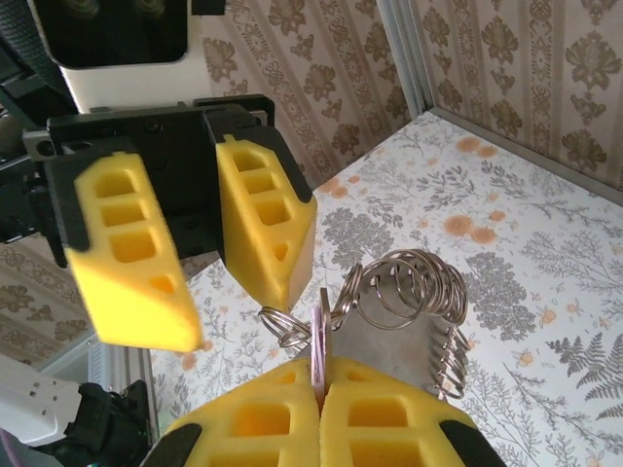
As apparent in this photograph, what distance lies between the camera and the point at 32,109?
19.3 centimetres

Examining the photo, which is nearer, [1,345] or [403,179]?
[403,179]

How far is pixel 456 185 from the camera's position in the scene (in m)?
0.623

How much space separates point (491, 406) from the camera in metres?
0.408

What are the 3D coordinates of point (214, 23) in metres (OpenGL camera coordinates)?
(-0.157, 0.331, -0.595)

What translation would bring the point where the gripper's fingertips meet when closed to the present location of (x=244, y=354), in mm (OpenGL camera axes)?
(-109, -153, -497)

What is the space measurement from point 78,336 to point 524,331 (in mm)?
840

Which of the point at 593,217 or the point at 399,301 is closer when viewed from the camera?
the point at 399,301

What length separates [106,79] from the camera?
0.133 m

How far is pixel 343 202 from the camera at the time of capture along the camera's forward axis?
713 millimetres

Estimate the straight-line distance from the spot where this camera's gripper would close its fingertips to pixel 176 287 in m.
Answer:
0.043

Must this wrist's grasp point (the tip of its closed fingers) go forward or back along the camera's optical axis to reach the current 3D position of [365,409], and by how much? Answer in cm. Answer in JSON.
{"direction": "back", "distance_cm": 2.2}

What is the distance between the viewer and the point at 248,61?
0.648m

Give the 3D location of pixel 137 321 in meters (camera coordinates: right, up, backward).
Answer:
(-0.046, -0.023, -0.099)

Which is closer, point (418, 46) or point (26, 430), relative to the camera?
point (26, 430)

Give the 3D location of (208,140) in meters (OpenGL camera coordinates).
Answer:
(-0.040, 0.035, -0.143)

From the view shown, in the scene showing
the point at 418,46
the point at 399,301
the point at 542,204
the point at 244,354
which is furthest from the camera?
the point at 418,46

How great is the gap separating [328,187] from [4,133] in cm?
59.1

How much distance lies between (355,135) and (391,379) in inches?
30.89

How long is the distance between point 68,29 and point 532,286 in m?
0.511

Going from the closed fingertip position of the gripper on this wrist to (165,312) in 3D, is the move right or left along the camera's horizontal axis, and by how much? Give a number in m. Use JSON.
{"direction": "left", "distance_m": 0.038}

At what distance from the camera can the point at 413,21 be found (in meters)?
0.695

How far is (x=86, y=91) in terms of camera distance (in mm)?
134

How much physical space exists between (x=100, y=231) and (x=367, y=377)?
78 millimetres

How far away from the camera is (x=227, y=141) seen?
13.5 centimetres

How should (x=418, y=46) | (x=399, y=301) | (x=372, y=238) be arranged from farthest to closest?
1. (x=418, y=46)
2. (x=372, y=238)
3. (x=399, y=301)

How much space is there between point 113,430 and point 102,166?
541mm
